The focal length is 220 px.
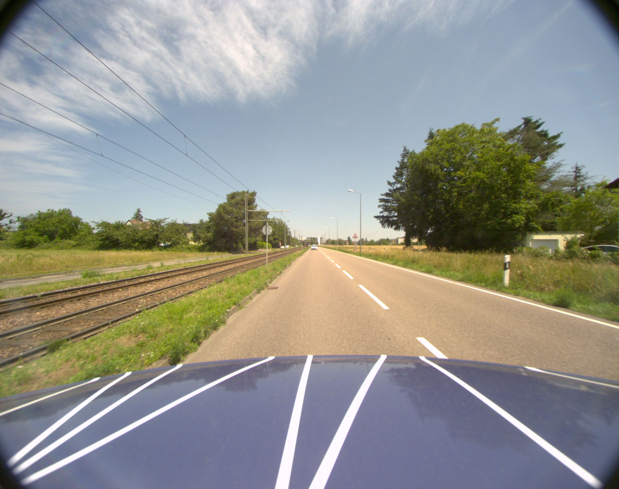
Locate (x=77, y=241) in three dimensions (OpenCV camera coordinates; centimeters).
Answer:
(-5671, -126, 5278)

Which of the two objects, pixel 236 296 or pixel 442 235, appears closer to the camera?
pixel 236 296

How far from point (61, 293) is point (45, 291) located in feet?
1.71

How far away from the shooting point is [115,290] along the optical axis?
9707mm

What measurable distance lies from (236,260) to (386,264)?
18.0m

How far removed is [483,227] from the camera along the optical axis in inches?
995

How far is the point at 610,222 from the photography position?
20128 mm

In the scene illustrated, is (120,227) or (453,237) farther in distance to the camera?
(120,227)

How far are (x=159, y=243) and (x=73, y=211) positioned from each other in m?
29.5

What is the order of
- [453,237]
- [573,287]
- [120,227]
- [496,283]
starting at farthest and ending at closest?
[120,227] > [453,237] > [496,283] > [573,287]

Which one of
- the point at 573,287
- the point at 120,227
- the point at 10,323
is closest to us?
the point at 10,323

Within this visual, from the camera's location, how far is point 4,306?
22.1 ft

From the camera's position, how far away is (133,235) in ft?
152

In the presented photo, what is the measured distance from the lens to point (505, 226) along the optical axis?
20.0 meters

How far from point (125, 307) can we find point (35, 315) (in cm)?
208

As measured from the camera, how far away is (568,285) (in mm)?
6266

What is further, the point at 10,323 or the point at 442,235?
the point at 442,235

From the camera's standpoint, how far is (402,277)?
10.4m

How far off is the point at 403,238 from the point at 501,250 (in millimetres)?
25200

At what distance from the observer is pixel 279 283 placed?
385 inches

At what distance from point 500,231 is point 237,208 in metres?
43.9

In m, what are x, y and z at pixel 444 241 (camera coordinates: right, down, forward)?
(18.39, -0.78, 29.90)

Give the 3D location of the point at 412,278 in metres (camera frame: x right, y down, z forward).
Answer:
(4.69, 1.45, 10.06)
